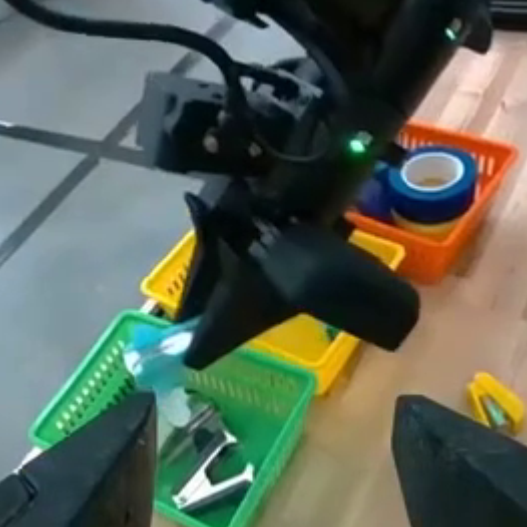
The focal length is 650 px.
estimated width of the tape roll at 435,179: 2.4 inches
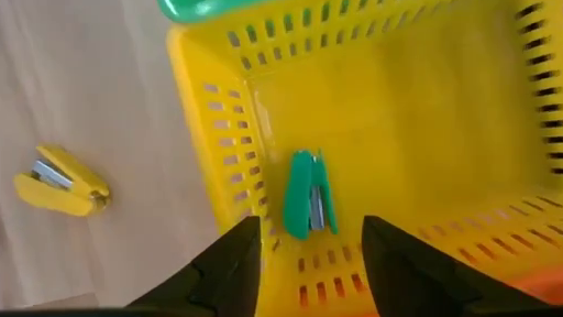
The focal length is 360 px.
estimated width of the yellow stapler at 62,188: 1.0 inches
